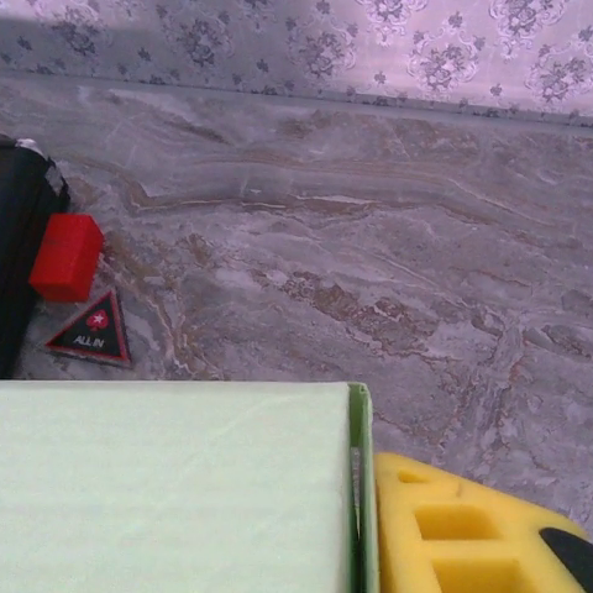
Is the black case at (5, 188) neither left of the centre nor in the exact middle of the photo?
A: no
B: yes

A: no

Should the operator aim the camera further right or left to push the black case at (5, 188) out of the frame sooner?
A: left
B: right

B: right

Turned upside down by a half turn, would the image show the small black-red triangle at (93, 334) in its right half?
A: no
B: yes

B: yes

Panning which way, left or right, would bring the red block at (63, 271) through the centre of the view before it exits?
A: left
B: right

A: left

